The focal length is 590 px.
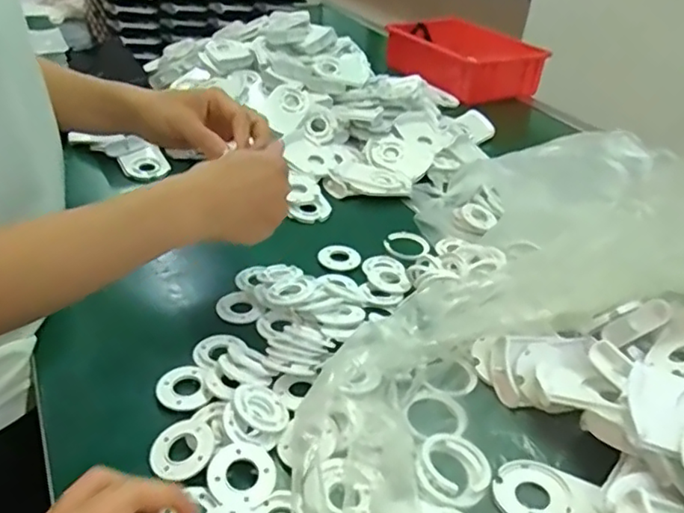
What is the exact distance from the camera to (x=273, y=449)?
0.423 meters

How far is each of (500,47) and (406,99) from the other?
1.300ft

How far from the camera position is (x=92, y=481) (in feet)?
1.027

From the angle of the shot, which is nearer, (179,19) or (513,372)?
(513,372)

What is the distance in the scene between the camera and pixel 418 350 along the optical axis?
471 mm

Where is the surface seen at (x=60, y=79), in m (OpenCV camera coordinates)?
(-0.267, -0.168, 0.561)

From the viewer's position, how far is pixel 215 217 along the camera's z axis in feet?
1.483

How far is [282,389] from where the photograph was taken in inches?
18.60

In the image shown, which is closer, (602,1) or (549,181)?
(549,181)

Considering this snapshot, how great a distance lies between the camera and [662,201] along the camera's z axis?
0.452m

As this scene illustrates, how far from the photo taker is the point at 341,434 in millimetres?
426

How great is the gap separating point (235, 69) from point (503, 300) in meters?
0.603

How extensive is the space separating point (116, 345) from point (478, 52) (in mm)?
944

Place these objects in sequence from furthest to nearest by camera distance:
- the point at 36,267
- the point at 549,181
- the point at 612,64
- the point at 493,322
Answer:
the point at 612,64 → the point at 549,181 → the point at 493,322 → the point at 36,267

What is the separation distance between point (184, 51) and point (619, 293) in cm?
85.3

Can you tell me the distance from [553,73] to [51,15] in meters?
1.367

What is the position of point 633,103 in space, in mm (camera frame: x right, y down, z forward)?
(826, -433, 1682)

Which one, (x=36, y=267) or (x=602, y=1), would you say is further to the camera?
(x=602, y=1)

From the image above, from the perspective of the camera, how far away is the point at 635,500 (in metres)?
0.344

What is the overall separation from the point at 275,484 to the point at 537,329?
0.828ft

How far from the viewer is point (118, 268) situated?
1.342 feet

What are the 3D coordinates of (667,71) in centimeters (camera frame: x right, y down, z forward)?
(89.4, -50.8, 162.9)

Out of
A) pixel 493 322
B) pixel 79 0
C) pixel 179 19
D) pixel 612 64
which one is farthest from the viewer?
pixel 612 64
